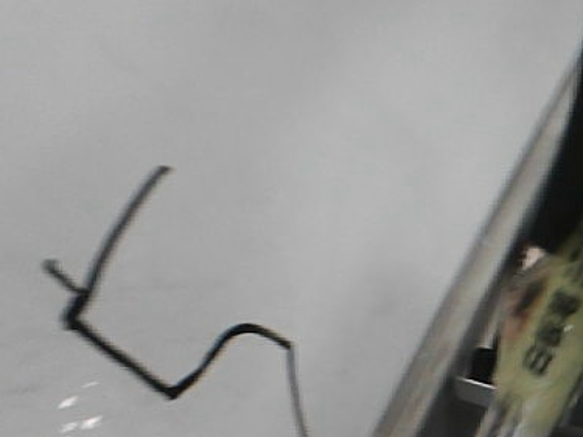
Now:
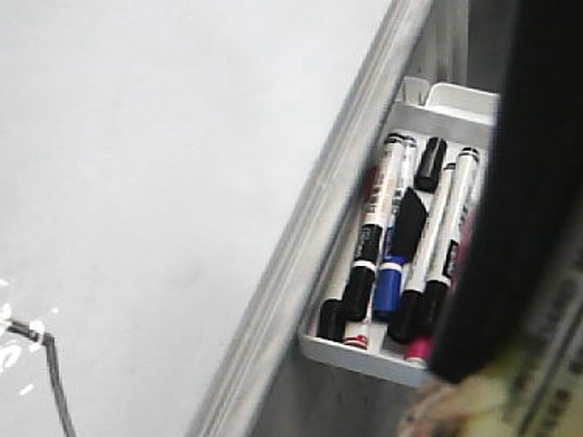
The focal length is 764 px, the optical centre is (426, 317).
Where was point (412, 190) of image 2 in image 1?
hidden
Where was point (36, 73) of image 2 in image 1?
[292, 158]
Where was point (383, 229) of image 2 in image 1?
hidden
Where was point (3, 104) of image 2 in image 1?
[271, 179]
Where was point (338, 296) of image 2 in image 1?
[487, 345]
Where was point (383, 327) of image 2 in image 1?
hidden
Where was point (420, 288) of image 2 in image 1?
hidden
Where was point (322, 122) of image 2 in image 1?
[487, 195]
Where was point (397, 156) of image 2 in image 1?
hidden
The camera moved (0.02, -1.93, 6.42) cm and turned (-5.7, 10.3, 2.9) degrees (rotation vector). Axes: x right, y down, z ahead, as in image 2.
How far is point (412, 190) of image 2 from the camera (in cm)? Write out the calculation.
Match in image 1: hidden, so can't triangulate
Depth by eye ≈ 50.4 cm
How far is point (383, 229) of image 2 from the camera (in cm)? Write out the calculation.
Match in image 1: hidden, so can't triangulate
Depth by eye ≈ 47.4 cm
